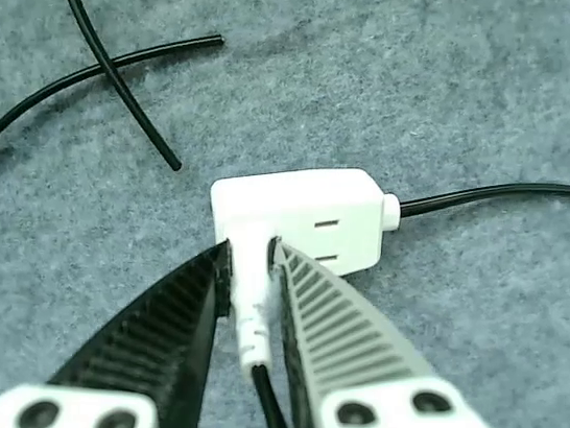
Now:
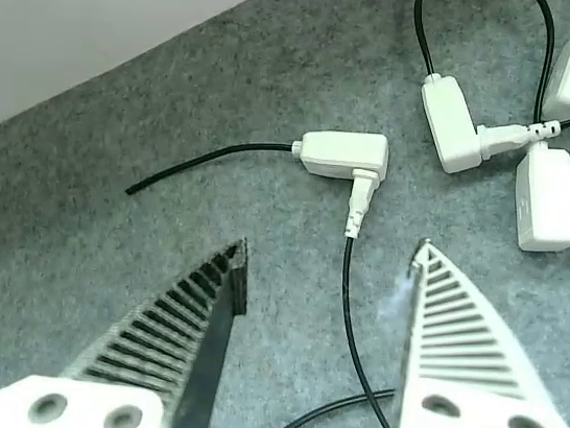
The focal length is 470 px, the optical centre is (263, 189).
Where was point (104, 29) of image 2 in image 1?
out of view
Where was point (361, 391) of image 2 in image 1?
[100, 63]
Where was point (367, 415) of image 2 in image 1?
[112, 98]
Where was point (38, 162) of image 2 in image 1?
out of view
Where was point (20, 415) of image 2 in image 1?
on the gripper
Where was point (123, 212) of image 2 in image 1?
out of view
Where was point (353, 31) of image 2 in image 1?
out of view
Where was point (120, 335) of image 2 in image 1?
on the gripper
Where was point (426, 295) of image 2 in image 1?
on the gripper
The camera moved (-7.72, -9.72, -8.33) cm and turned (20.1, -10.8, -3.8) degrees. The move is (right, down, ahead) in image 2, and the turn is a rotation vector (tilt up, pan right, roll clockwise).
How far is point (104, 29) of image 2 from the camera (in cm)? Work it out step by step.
Same point in image 1: out of view, so can't triangulate
Depth by eye ~ 33.7 cm
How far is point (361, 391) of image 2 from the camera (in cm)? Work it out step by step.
Same point in image 1: (100, 63)
Lens distortion: small
Corrected for the turn = (100, 63) rotated by (-20.1, 10.8, 3.8) degrees = (201, 226)
Parallax in y = 226 - 391 = -165 px
Pixels from centre = 226 - 189 = 37 px
Depth = (focal length * move down - pixels from centre * move ahead) / parallax = (470 * (-9.72) - 37 * (-8.33)) / (-165) = (-4568.4 - (-308.21)) / (-165) = -4260.19 / (-165) = 25.8 cm
